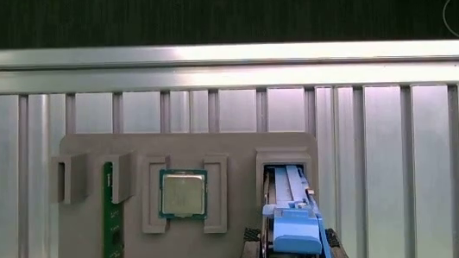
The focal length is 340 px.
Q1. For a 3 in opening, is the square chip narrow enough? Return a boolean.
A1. true

